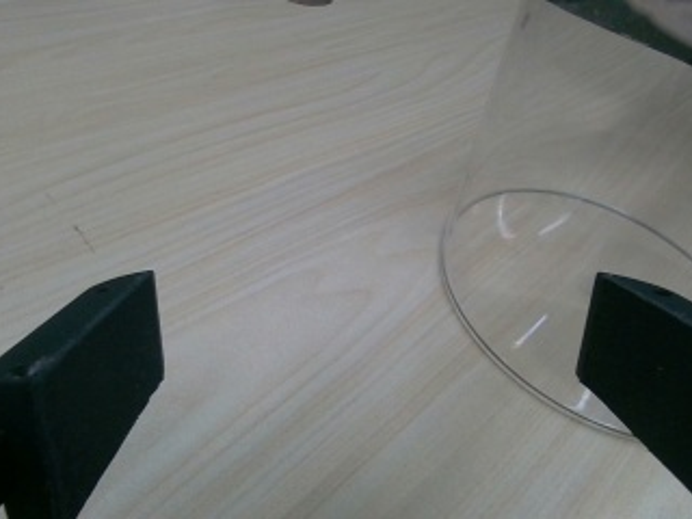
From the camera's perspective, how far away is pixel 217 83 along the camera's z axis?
295 millimetres

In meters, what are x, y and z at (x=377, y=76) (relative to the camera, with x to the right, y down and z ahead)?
(0.022, -0.131, 0.336)

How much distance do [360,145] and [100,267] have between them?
0.153 metres

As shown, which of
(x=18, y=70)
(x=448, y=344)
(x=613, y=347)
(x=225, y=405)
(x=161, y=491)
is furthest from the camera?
(x=18, y=70)

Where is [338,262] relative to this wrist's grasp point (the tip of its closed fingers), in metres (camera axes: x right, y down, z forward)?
(-0.009, -0.006, 0.091)

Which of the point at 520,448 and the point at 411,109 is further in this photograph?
the point at 411,109

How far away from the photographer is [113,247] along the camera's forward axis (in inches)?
7.50

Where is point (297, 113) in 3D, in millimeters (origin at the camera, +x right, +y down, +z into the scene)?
(-30, -89, 285)

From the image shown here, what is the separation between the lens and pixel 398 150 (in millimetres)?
273

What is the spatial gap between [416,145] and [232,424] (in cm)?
19.4

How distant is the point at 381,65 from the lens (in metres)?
0.350

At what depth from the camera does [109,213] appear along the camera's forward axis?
203 millimetres

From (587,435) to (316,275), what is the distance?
11.5 cm

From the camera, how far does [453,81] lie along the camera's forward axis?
1.149 ft

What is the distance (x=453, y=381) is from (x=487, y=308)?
39 mm

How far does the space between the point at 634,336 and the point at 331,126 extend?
224 millimetres

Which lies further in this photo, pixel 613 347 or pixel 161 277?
pixel 161 277

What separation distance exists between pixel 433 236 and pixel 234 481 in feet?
0.457

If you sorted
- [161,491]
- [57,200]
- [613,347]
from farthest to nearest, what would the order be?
[57,200]
[161,491]
[613,347]

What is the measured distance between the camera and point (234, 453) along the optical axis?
143mm

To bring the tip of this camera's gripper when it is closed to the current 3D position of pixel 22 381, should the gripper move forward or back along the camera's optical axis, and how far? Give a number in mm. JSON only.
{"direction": "back", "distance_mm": 58}

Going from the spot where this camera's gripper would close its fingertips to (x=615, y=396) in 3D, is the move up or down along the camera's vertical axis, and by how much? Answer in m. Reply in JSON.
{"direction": "down", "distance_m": 0.019}

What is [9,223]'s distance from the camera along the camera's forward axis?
0.191 metres

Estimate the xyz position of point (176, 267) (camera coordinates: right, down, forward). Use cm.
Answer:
(-6.9, 0.3, 18.9)

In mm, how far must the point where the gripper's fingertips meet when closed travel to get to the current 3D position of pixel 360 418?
63

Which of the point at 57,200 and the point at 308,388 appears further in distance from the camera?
the point at 57,200

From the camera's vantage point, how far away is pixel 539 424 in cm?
16.6
